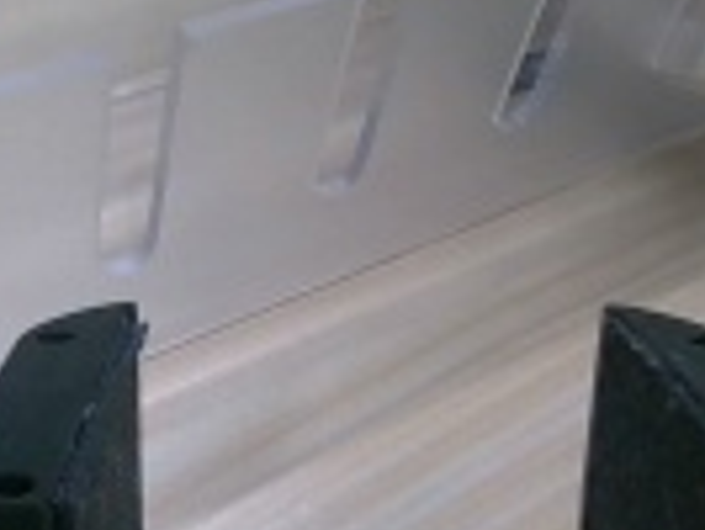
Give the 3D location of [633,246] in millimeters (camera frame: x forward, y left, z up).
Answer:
(238, -57, 3)

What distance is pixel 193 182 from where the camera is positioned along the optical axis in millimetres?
171

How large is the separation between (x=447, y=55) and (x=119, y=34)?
0.077 meters

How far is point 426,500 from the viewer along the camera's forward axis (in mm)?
190

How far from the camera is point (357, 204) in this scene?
0.661 ft

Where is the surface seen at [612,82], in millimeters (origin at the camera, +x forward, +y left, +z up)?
(224, -48, 34)

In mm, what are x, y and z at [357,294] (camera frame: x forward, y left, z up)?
(217, -1, -6)

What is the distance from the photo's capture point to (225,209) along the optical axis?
0.180 meters

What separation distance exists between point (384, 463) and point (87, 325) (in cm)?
9.4

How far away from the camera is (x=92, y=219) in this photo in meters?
0.164

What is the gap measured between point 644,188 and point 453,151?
6.2 centimetres

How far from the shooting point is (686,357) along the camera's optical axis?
100 mm

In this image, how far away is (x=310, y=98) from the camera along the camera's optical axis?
0.174 m

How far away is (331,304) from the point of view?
0.214 m

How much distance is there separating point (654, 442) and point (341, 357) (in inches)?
4.41

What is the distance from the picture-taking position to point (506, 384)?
20.8cm
